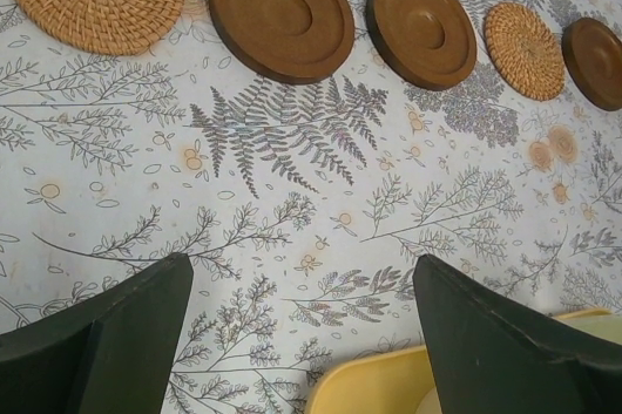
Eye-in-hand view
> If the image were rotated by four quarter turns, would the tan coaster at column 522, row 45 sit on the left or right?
right
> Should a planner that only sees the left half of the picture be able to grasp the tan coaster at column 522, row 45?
no
